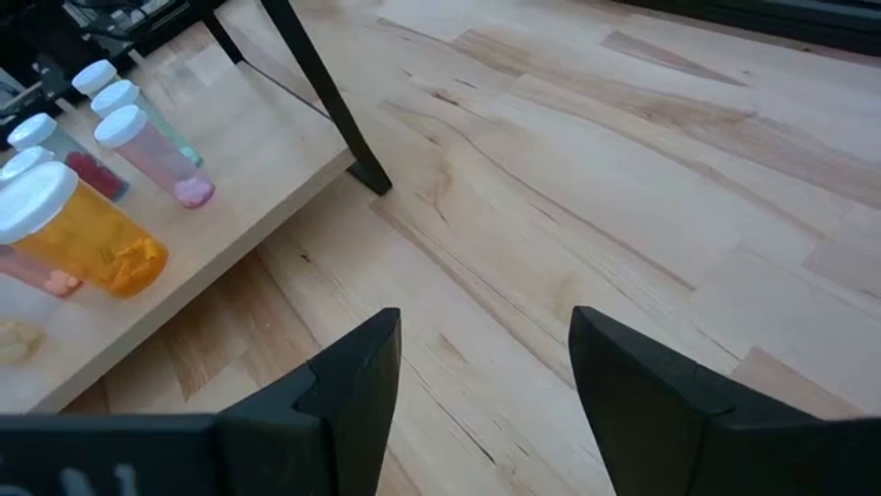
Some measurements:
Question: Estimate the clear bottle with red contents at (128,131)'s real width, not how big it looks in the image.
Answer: approx. 2.3 cm

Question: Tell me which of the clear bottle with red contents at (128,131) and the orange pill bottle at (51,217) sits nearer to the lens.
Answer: the orange pill bottle

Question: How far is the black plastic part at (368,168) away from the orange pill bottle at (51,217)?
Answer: approx. 15.8 cm

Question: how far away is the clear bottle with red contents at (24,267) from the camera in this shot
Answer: approx. 25.4 cm

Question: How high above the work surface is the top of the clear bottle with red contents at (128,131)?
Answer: approx. 10.4 cm

